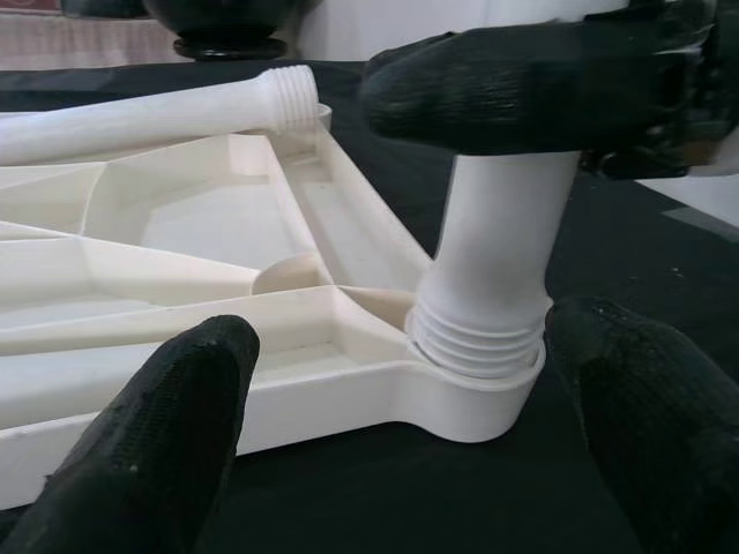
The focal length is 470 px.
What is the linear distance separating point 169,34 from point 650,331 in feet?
4.597

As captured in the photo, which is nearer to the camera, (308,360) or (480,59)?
(480,59)

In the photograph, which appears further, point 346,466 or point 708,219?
point 708,219

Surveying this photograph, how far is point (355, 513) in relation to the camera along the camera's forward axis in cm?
14.2

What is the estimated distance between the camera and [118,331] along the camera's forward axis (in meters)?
0.162

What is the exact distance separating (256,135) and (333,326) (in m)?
0.212

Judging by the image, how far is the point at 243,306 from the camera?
17.9 cm

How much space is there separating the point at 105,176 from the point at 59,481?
0.279 m

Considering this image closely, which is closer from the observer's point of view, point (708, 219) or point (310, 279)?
point (310, 279)

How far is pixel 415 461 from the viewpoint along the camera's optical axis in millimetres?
157

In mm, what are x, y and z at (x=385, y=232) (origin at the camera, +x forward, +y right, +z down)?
(256, 7, -22)

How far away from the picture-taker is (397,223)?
235 millimetres

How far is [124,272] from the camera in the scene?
0.209 metres

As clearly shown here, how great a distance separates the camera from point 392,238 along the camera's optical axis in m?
0.246

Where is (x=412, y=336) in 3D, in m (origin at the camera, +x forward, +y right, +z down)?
(0.165, 0.014, 0.022)

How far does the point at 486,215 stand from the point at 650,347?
0.063 meters

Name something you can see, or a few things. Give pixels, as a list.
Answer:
- threads (479, 339)

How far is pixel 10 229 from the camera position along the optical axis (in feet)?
0.747
